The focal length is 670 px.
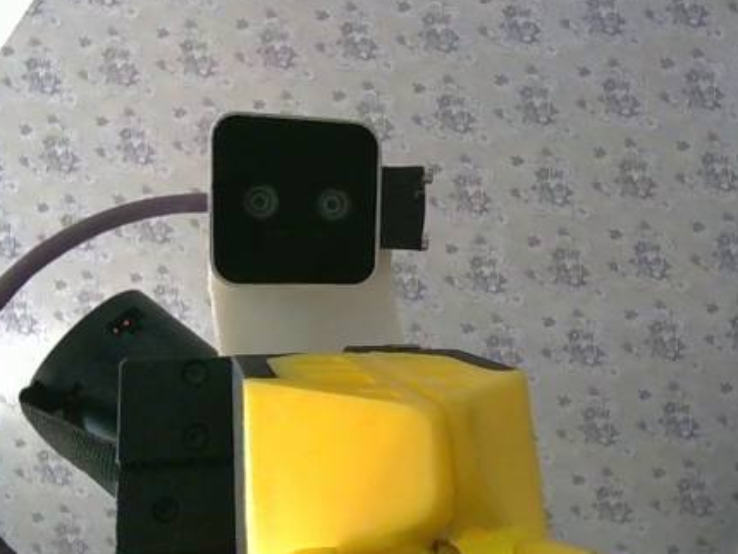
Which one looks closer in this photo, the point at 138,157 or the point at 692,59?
the point at 692,59

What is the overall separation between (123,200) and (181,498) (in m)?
0.662

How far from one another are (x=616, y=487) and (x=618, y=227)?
0.920 ft

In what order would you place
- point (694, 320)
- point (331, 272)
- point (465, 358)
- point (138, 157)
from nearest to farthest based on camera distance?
point (465, 358) → point (331, 272) → point (694, 320) → point (138, 157)

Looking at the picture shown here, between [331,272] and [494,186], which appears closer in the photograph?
[331,272]

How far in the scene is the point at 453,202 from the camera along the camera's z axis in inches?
28.36

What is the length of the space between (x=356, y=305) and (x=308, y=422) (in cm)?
8.2

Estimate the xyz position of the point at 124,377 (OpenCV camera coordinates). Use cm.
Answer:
(-5.5, 2.3, 15.6)

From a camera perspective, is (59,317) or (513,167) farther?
(59,317)

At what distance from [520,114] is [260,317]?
0.598 meters

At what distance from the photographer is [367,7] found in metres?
0.735

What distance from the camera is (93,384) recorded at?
0.224 m

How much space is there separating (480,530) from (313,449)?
1.04 inches

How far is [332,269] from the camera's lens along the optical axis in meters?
0.175

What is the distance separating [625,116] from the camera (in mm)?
701

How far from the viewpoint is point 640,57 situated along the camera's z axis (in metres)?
0.700

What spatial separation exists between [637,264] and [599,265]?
0.132ft

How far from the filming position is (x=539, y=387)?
70.8 centimetres

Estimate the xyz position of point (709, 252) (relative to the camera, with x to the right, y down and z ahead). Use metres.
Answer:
(0.361, -0.027, 0.688)

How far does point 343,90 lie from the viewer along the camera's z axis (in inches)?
28.97

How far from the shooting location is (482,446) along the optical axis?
0.303 ft

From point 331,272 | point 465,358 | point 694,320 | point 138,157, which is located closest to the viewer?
point 465,358

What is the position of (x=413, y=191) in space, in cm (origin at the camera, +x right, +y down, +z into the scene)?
(1.2, -2.3, 18.3)
